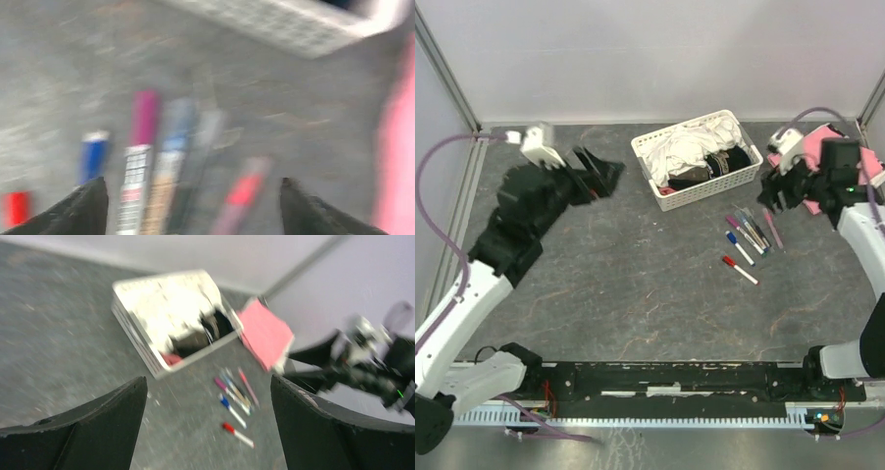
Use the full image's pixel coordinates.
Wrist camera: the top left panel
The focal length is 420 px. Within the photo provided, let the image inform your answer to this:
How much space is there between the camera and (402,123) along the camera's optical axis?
12.50 inches

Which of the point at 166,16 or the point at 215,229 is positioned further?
the point at 166,16

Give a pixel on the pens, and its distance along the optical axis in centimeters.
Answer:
(163, 193), 30.7 centimeters

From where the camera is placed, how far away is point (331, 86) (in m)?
0.341

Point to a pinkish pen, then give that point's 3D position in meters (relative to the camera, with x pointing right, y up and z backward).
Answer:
(224, 230), at (0.013, -0.084, -0.308)

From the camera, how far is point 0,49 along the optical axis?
0.319 meters

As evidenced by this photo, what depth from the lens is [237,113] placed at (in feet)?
1.081

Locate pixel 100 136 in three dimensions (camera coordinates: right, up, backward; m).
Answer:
(-0.081, -0.014, -0.313)

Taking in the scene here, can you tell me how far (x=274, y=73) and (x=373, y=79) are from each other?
0.269ft

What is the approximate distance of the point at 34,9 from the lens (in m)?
0.326

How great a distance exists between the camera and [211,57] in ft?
1.097

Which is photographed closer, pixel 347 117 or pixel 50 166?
pixel 50 166

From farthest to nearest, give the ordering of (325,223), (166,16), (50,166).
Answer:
(166,16), (50,166), (325,223)

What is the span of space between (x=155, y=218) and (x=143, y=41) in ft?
0.448

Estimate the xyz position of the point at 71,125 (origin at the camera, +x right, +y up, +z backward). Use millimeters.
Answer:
(-103, -6, -316)

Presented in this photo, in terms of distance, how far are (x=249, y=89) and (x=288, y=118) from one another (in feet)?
0.126

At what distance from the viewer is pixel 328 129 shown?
33.5 cm

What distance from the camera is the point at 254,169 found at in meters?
0.320

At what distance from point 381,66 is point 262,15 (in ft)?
0.407
